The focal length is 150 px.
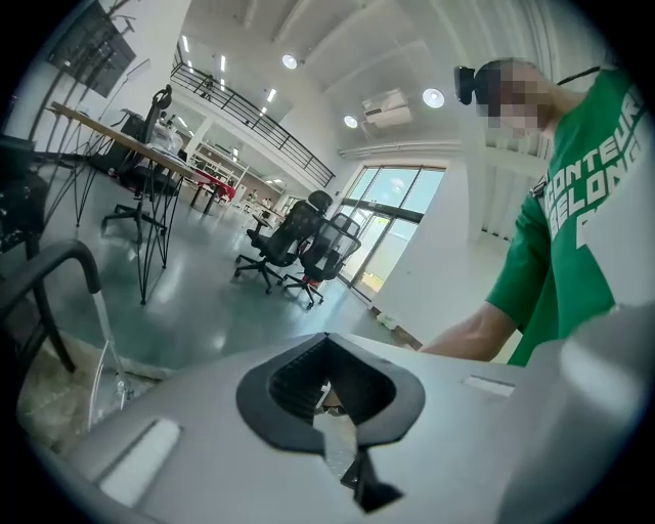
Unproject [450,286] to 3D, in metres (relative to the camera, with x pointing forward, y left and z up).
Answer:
(2.442, -2.374, -0.487)

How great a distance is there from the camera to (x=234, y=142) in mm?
4320

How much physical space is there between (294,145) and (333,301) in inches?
233.49

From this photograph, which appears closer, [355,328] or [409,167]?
[355,328]

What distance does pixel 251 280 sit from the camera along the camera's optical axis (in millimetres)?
1578

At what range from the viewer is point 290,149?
16.881ft

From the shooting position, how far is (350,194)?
5900mm

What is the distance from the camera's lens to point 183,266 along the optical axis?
1.035 metres

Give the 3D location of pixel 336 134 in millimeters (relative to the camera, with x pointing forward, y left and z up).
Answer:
(5532, -457, 5396)

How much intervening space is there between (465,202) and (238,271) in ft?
14.197

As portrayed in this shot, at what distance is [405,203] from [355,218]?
179.2 centimetres

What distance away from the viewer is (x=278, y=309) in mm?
1416

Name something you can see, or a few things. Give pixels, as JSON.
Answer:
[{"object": "cart", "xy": [333, 404]}]

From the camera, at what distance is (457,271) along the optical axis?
2416mm

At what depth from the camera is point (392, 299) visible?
3.192 metres

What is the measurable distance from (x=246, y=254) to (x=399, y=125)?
6.045 meters

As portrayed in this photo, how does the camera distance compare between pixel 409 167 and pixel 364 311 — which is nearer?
pixel 364 311

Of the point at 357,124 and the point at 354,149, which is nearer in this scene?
the point at 357,124
